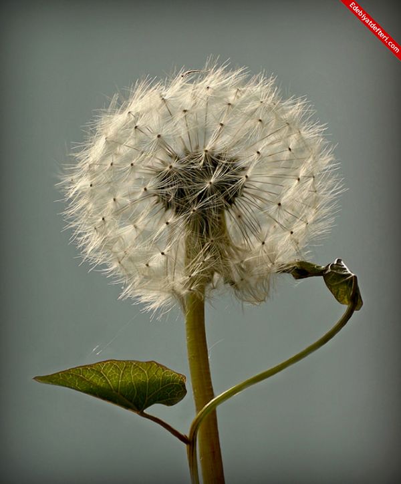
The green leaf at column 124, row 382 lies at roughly 0.162m from the camera.
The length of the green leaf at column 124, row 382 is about 0.025m.
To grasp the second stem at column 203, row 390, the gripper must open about 0.003m.
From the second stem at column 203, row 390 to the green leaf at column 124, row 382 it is 0.015m.
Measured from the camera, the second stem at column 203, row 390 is 0.168m away.
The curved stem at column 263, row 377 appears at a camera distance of 0.160m.
